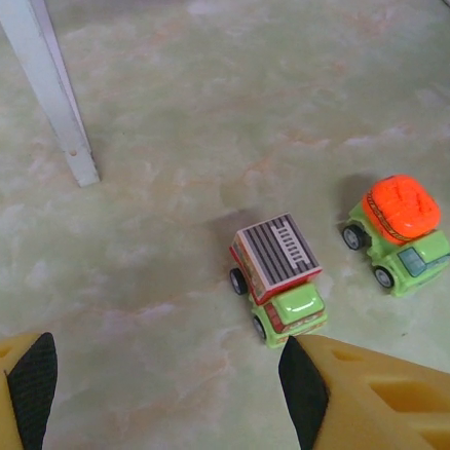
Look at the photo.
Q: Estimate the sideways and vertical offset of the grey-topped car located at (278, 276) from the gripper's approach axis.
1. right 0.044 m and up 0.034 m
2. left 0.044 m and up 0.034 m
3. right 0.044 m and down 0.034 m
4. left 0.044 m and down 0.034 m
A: 3. right 0.044 m and down 0.034 m
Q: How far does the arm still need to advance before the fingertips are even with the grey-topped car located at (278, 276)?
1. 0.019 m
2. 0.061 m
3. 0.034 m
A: 2. 0.061 m
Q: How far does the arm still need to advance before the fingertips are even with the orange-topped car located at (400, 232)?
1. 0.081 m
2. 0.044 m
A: 1. 0.081 m
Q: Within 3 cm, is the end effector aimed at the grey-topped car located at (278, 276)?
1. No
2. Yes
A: 1. No
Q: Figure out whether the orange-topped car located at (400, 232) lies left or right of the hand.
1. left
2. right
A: 2. right
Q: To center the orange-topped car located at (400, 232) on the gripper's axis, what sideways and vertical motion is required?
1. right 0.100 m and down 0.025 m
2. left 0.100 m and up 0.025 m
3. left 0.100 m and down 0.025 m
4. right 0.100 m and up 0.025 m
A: 1. right 0.100 m and down 0.025 m
